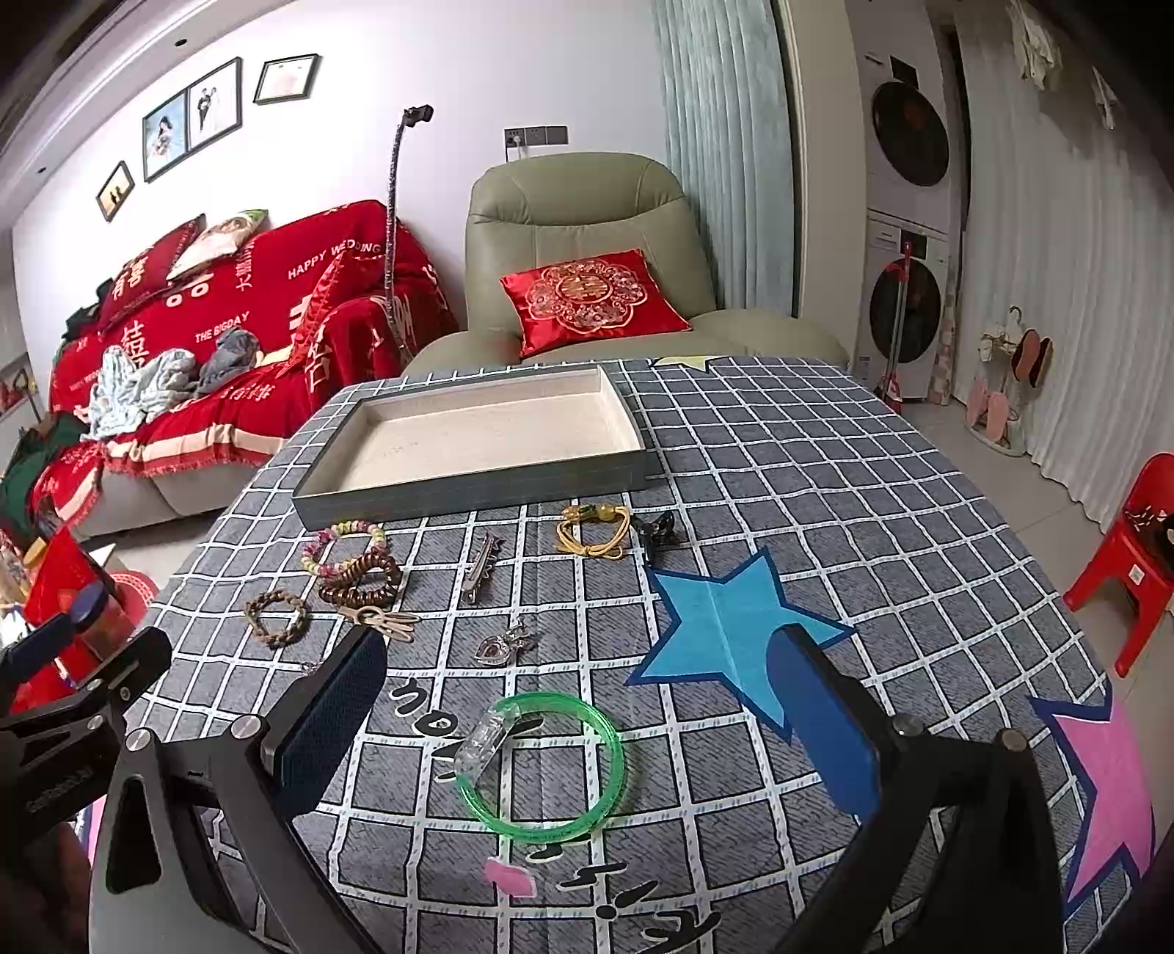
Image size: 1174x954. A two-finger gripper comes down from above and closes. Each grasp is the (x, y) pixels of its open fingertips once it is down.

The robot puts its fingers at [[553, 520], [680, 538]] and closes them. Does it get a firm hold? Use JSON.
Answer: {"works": true}

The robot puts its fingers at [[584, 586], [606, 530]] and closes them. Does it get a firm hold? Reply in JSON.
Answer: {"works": false, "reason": "slips"}

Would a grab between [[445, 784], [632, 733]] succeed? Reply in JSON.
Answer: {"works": true}

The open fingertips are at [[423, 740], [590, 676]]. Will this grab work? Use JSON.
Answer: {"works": false, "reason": "slips"}

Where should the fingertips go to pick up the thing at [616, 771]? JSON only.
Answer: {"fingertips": [[448, 798], [634, 736]]}

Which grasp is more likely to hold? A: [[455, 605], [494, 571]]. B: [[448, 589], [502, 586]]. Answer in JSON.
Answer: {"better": "B", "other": "slips"}

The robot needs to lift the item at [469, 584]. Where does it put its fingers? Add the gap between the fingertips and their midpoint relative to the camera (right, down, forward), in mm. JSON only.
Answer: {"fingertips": [[461, 565], [505, 567]], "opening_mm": 31, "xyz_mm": [-60, 43, 291]}

